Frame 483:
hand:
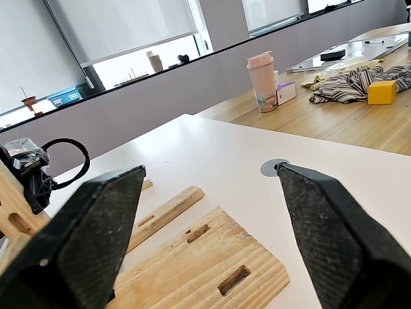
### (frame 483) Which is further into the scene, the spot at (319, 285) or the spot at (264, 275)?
the spot at (264, 275)

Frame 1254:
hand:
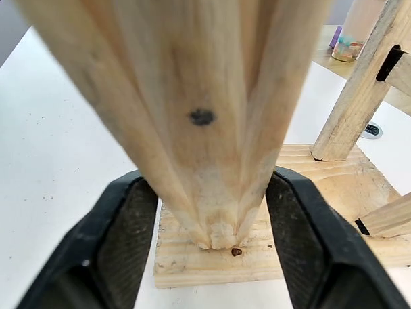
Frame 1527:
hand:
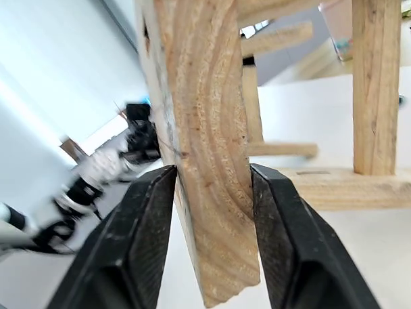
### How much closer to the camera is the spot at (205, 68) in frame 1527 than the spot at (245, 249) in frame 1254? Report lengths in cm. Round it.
5 centimetres

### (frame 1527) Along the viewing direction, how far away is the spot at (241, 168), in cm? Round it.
~9 centimetres

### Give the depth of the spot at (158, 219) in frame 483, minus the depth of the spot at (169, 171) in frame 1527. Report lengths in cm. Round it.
27 centimetres

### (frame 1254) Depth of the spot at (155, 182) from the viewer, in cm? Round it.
~7 centimetres

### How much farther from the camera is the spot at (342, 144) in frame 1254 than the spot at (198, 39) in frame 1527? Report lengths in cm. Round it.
13 centimetres

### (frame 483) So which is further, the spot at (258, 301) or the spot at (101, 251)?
the spot at (258, 301)

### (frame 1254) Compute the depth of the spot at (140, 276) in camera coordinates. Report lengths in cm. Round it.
~7 centimetres

